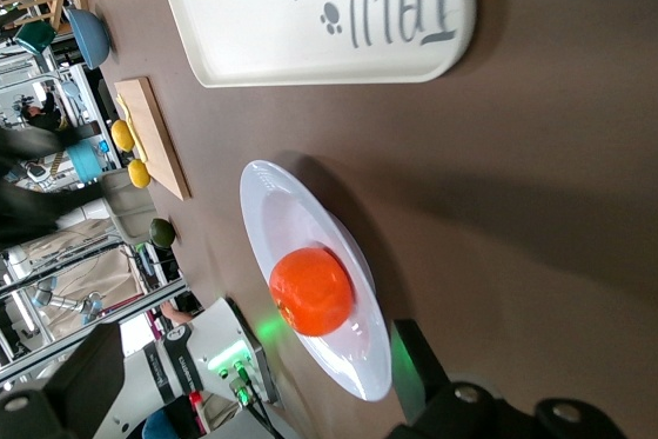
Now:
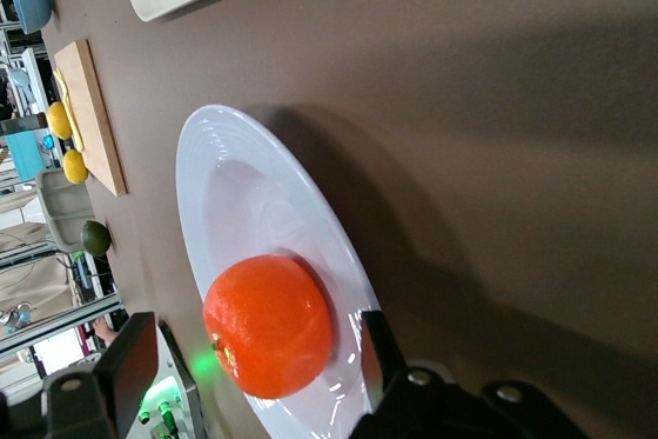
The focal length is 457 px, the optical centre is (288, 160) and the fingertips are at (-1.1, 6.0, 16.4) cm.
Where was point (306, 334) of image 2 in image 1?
[334, 295]
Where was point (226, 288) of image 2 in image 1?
[282, 270]
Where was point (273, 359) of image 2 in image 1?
[315, 312]
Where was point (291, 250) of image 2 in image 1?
[323, 243]
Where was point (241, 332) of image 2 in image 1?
[294, 296]
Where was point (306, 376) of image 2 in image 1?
[337, 321]
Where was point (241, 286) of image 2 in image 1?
[292, 268]
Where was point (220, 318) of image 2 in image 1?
[280, 289]
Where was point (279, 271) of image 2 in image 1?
[315, 257]
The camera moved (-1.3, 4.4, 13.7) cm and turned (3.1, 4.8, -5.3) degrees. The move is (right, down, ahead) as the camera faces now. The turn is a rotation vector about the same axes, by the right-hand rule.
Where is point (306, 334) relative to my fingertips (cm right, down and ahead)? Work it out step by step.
In image 1: (334, 295)
Lens distortion: small
With the camera's turn undone = (334, 295) rotated by (-3.1, -4.8, 5.3) degrees = (282, 324)
Disparity in x = 282 - 306 = -24 px
Pixels from centre = 282 - 288 = -6 px
Depth = (focal length · move right - pixels from centre · move ahead) / disparity = (457 · (-1.3) - (-6) · 13.7) / (-24) = (-594.1 - (-82.2)) / (-24) = -511.9 / (-24) = 21.3 cm
Right of the camera = (x - centre x) · depth / focal length = (306 - 288) · 21.3 / 457 = 0.8 cm
Down from the camera = (y - centre y) · depth / focal length = (334 - 160) · 21.3 / 457 = 8.1 cm
Offset = (right, down, depth) - fingertips = (0.8, 8.1, 21.3) - (-1.1, 6.0, 16.4) = (1.9, 2.1, 4.9) cm
Between the fingers? no
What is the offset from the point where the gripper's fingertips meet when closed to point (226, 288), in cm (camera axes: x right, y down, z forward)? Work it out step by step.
In image 1: (282, 270)
Lens distortion: small
With the camera's turn undone = (282, 270) rotated by (-3.1, -4.8, 5.3) degrees = (232, 294)
Disparity in x = 232 - 226 = 6 px, too small to triangulate
Depth ≈ 23.9 cm
Right of the camera = (x - centre x) · depth / focal length = (226 - 288) · 23.9 / 457 = -3.2 cm
Down from the camera = (y - centre y) · depth / focal length = (288 - 160) · 23.9 / 457 = 6.7 cm
Offset = (right, down, depth) - fingertips = (-3.2, 6.7, 23.9) - (-1.1, 6.0, 16.4) = (-2.1, 0.7, 7.5) cm
Between the fingers? no
